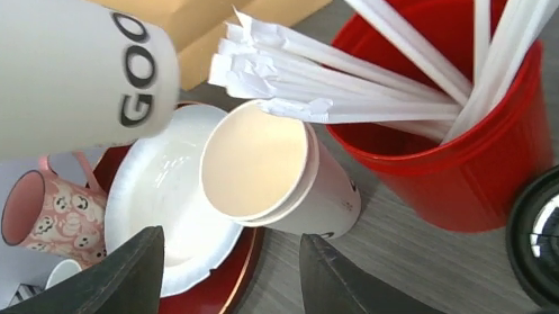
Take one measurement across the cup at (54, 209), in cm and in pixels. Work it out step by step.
Physical size: about 11.3 cm
Edges: (3, 209), (105, 209)
Apparent size = 105 - 3 = 102 px
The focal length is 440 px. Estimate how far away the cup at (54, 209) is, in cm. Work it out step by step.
Depth = focal length * physical size / apparent size = 440 * 11.3 / 102 = 48.7 cm
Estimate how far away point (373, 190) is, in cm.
37.6
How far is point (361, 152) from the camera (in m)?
0.225
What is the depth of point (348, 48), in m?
0.262
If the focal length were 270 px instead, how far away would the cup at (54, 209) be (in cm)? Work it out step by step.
Depth = focal length * physical size / apparent size = 270 * 11.3 / 102 = 29.9 cm
